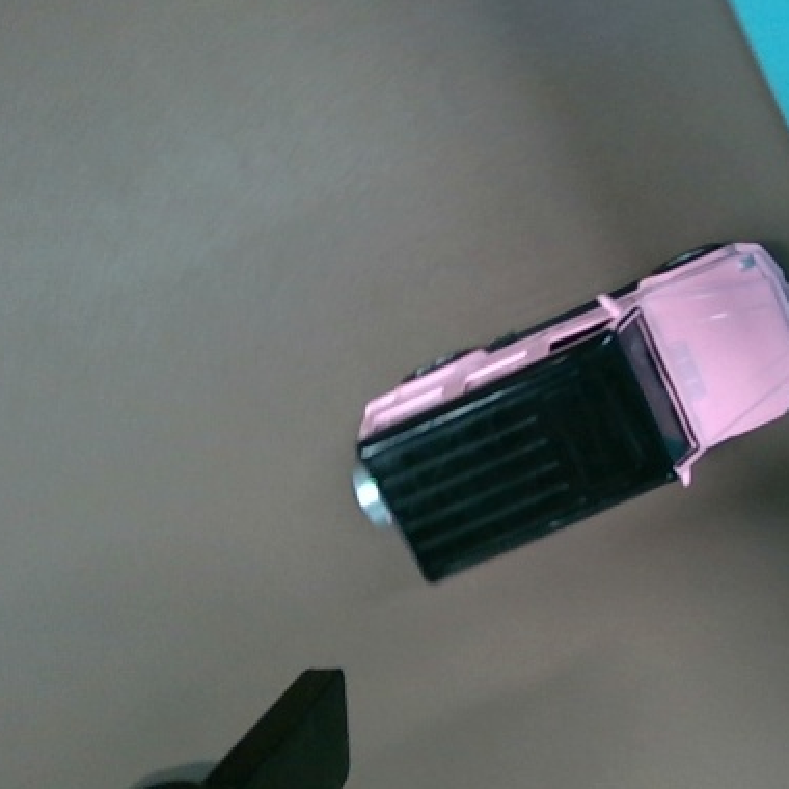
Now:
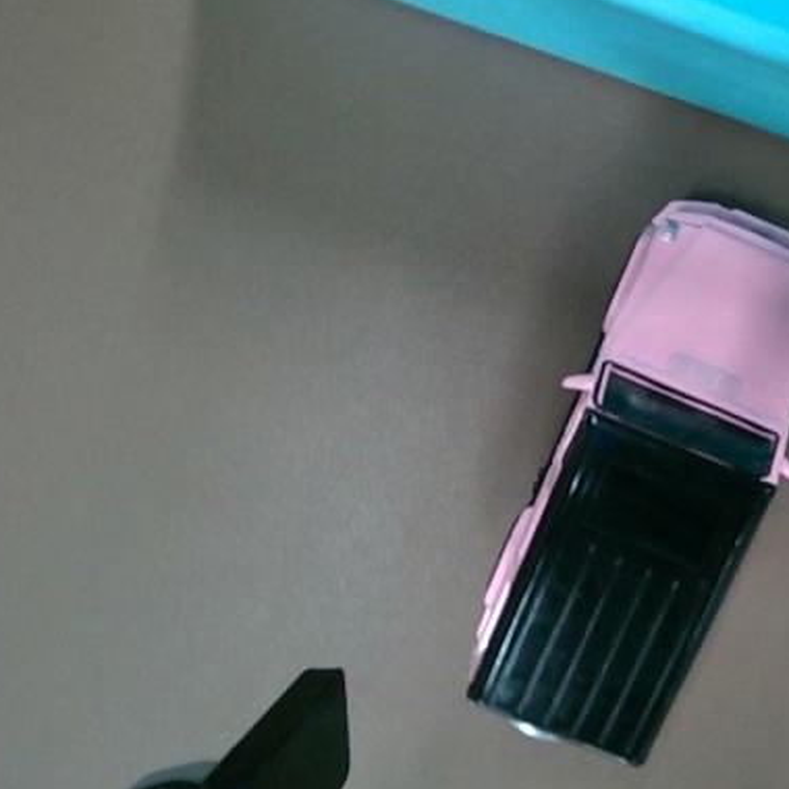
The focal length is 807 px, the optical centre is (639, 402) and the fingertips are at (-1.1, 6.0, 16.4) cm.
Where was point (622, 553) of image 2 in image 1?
[549, 438]
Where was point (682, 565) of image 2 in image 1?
[580, 477]
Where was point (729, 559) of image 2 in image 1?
[613, 498]
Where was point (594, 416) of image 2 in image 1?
[610, 337]
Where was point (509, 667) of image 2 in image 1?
[406, 448]
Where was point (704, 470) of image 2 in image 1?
[647, 430]
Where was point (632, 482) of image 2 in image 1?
[598, 399]
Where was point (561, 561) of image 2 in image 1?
[506, 408]
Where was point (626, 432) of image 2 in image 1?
[621, 365]
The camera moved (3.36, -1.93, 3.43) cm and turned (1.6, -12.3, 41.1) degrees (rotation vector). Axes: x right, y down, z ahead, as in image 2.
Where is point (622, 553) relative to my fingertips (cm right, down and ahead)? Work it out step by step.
Match in image 1: (549, 438)
Lens distortion: small
Without the rotation = (549, 438) rotated by (-1.6, 12.3, -41.1) degrees = (762, 450)
Parallax in x = 762 - 622 = 140 px
Pixels from centre = 762 - 639 = 123 px
Depth = (focal length * move right - pixels from centre * move ahead) / parallax = (807 * 3.36 - 123 * 3.43) / 140 = (2711.52 - 421.89) / 140 = 2289.63 / 140 = 16.4 cm
Right of the camera = (x - centre x) * depth / focal length = (622 - 639) * 16.4 / 807 = -0.3 cm
Down from the camera = (y - centre y) * depth / focal length = (553 - 402) * 16.4 / 807 = 3.1 cm
From the fingertips = (right, down, depth) - fingertips = (-0.3, 3.1, 16.4) - (-1.1, 6.0, 16.4) = (0.8, -2.9, 0.0) cm
Would closing now pinch that exact spot? no
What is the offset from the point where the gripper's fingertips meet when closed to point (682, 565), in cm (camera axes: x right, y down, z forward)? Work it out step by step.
Match in image 1: (580, 477)
Lens distortion: small
Without the rotation = (580, 477) rotated by (-1.6, 12.3, -41.1) degrees = (813, 459)
Parallax in x = 813 - 682 = 131 px
Pixels from centre = 813 - 639 = 174 px
Depth = (focal length * move right - pixels from centre * move ahead) / parallax = (807 * 3.36 - 174 * 3.43) / 131 = (2711.52 - 596.82) / 131 = 2114.7 / 131 = 16.1 cm
Right of the camera = (x - centre x) * depth / focal length = (682 - 639) * 16.1 / 807 = 0.9 cm
Down from the camera = (y - centre y) * depth / focal length = (565 - 402) * 16.1 / 807 = 3.3 cm
From the fingertips = (right, down, depth) - fingertips = (0.9, 3.3, 16.1) - (-1.1, 6.0, 16.4) = (2.0, -2.7, -0.3) cm
Would closing now pinch that exact spot? no
